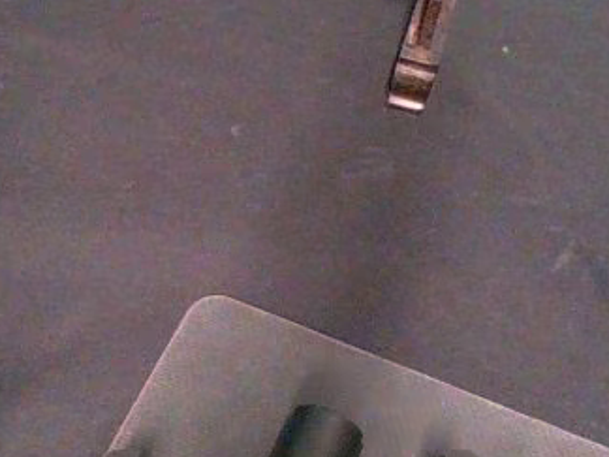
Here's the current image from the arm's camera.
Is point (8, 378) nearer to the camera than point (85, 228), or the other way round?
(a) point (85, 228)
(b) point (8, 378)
b
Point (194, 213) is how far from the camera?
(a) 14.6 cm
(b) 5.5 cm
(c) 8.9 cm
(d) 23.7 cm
d
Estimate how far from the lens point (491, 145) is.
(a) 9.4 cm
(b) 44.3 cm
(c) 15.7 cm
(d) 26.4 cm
d
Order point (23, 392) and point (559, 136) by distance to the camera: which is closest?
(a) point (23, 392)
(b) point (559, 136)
a
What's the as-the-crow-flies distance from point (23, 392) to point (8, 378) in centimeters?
0.6 cm.
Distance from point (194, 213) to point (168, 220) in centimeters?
0.9 cm.
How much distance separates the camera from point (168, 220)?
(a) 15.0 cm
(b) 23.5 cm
b
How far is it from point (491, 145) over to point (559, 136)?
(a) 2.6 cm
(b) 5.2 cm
a
